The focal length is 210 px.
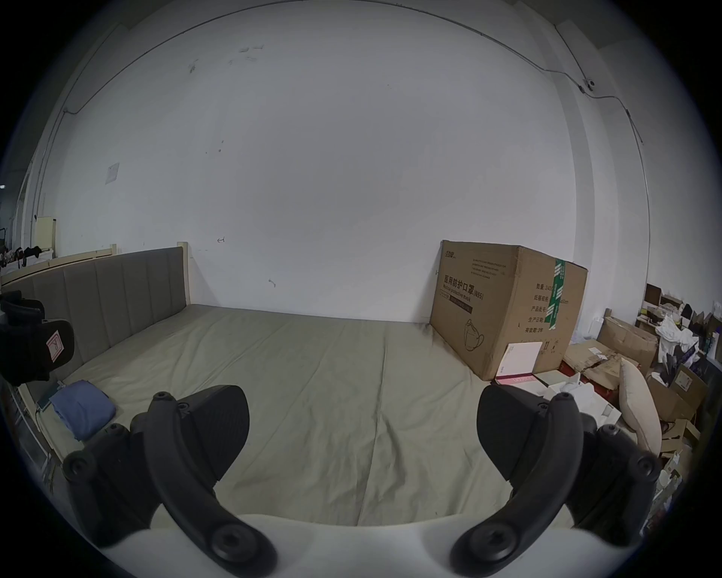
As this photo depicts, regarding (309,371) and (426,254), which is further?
(426,254)

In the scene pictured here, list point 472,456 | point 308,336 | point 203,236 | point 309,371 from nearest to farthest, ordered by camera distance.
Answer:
point 472,456 < point 309,371 < point 308,336 < point 203,236

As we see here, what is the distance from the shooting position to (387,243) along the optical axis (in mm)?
1116

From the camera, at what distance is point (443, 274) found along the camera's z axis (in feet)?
3.653

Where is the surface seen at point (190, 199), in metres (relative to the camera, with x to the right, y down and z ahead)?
(-1.026, -0.542, 0.938)

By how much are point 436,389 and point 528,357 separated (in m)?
0.424

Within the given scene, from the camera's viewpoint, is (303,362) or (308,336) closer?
(303,362)

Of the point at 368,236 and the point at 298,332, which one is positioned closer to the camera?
the point at 298,332

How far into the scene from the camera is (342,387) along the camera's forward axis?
583 millimetres

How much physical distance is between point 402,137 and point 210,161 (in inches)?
44.48

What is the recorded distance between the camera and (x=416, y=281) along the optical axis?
117.7cm

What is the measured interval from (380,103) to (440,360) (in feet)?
4.506

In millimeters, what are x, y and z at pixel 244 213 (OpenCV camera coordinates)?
(-630, -410, 1006)

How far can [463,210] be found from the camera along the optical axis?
109.9cm

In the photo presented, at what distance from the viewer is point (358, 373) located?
665 mm

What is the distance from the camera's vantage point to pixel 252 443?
33.7cm

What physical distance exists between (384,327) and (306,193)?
0.807 meters

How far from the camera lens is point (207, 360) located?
1.888 ft

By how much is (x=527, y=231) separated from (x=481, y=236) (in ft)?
1.376

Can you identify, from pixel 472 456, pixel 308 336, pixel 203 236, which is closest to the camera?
pixel 472 456

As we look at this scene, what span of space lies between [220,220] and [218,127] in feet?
2.008

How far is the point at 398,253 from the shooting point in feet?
3.718

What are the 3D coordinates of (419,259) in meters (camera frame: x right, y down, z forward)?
(0.324, -0.165, 1.152)
